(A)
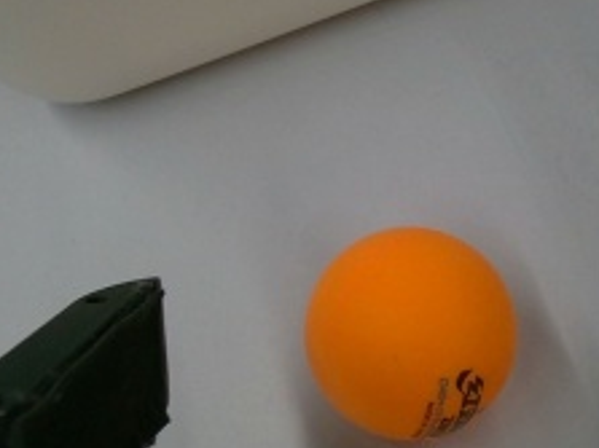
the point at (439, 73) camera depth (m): 0.162
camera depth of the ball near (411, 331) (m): 0.095
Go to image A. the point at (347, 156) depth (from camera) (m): 0.158
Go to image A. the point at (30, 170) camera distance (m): 0.184
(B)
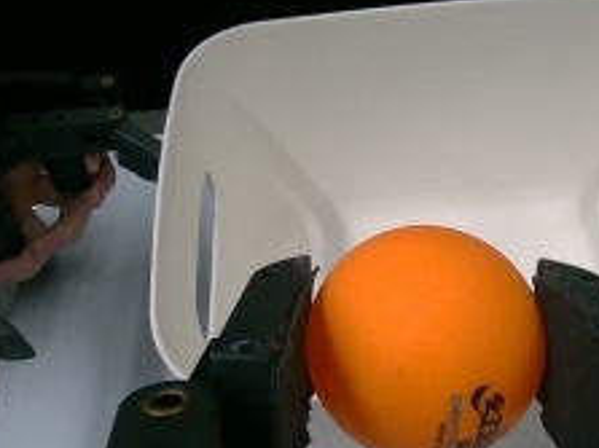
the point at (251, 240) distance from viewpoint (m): 0.317
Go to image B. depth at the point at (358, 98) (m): 0.306
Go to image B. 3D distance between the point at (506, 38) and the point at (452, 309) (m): 0.247
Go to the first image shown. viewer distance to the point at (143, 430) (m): 0.082
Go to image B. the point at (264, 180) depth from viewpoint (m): 0.332
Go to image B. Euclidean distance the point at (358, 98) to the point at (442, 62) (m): 0.046
